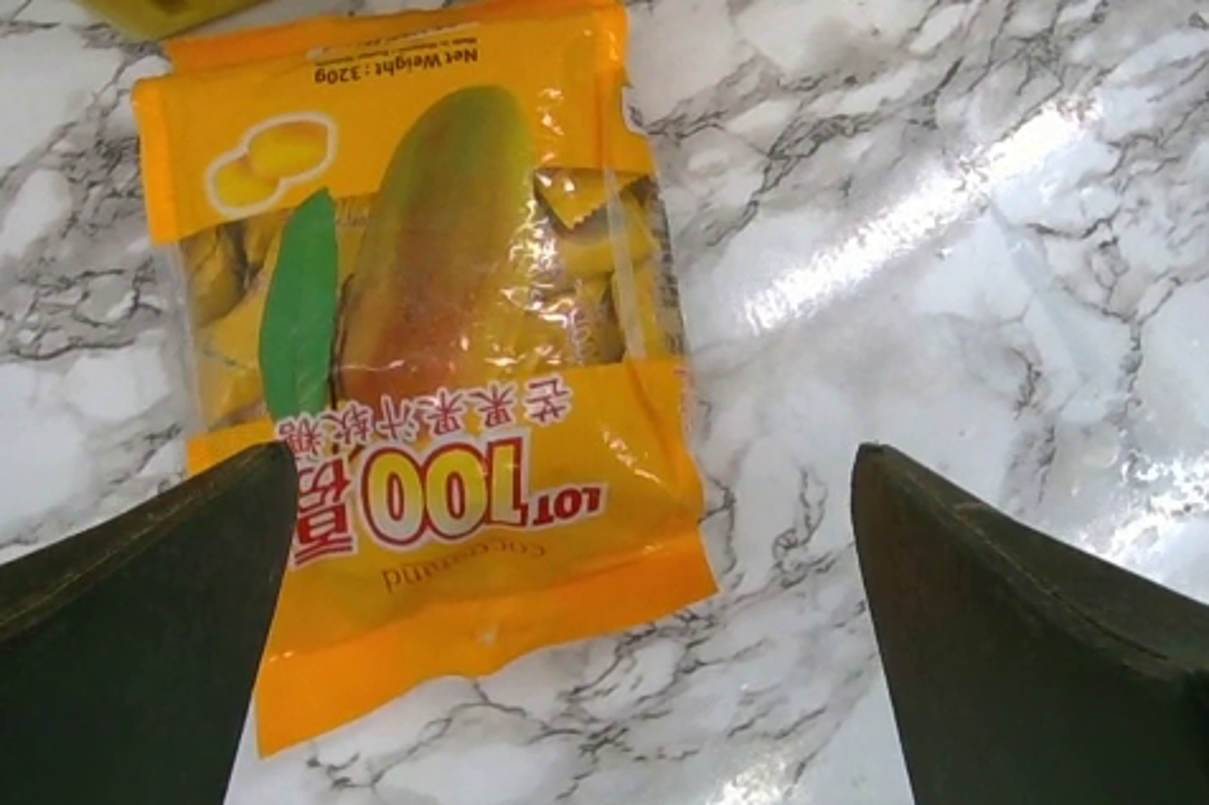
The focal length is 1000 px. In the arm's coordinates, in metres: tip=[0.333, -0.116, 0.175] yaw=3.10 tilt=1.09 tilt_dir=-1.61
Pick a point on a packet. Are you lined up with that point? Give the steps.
Packet: at (405, 204)
Going straight down, the gripper lands at: (591, 501)
Error right in the image ≈ -0.045 m
Error up in the image ≈ 0.070 m
Image right, in the arm's axes = (cos(yaw), sin(yaw)) = (cos(3.10), sin(3.10)) = (-0.999, 0.042)
Image up, in the arm's axes = (-sin(yaw), cos(yaw)) = (-0.042, -0.999)
Move = error right × image right + error up × image up = -0.045 × (-0.999, 0.042) + 0.070 × (-0.042, -0.999) = (0.042, -0.072) m
Target = tip + move = (0.333, -0.116) + (0.042, -0.072) = (0.375, -0.188) m
Length of the move = √(0.042² + (-0.072)²) = 0.083 m
Lined up (within 0.02 m)? 0.083 ≥ 0.02, so no
